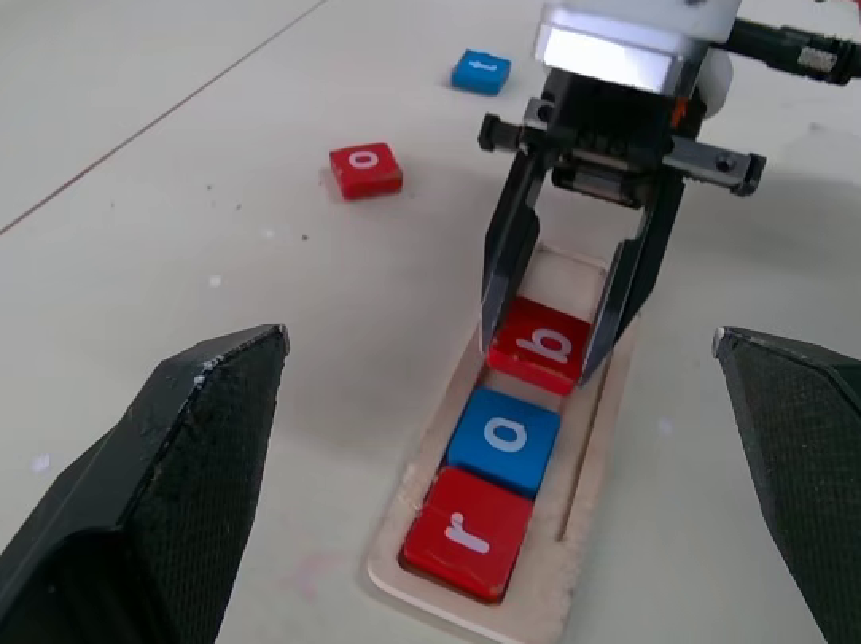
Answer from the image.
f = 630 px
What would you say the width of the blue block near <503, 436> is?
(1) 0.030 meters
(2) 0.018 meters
1
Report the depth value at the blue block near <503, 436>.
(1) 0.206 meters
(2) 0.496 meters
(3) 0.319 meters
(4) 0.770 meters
1
